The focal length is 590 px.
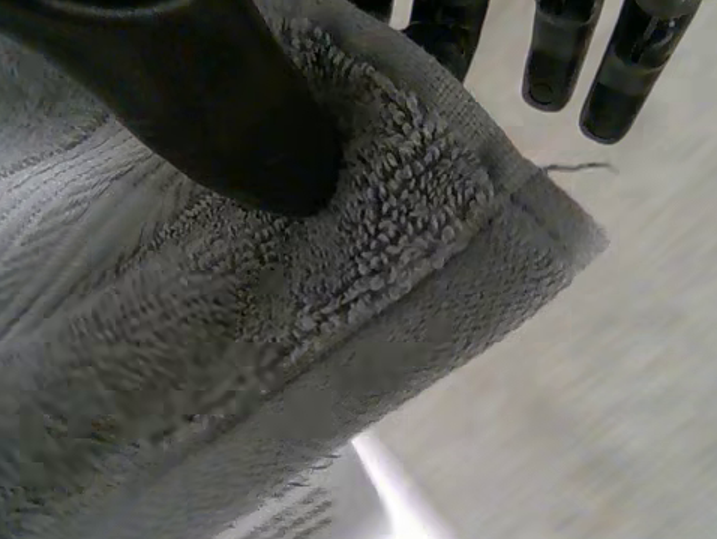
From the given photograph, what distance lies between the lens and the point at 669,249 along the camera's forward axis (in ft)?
1.610

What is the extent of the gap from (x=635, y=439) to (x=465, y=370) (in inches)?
6.16

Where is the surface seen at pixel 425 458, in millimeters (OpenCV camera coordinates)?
(65, 183, 571)

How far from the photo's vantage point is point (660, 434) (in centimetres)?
48.7

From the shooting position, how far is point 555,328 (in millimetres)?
527

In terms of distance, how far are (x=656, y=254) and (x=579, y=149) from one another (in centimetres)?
11.4

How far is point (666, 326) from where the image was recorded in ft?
1.604

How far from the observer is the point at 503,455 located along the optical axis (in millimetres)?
541

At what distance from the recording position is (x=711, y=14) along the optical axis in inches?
19.06

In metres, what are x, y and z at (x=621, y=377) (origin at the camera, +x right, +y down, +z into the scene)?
(0.227, 0.093, 0.502)

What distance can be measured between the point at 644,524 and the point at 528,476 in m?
0.100

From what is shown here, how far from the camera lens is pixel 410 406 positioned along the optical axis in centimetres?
58.1

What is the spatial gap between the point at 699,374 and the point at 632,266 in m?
0.103

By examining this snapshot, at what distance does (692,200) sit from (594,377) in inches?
6.74

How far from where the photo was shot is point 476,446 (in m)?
0.552

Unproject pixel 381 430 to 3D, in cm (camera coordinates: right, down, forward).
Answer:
(2.4, 16.1, 59.3)

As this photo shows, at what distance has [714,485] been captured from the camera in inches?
18.46

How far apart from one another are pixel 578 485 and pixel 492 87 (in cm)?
37.2
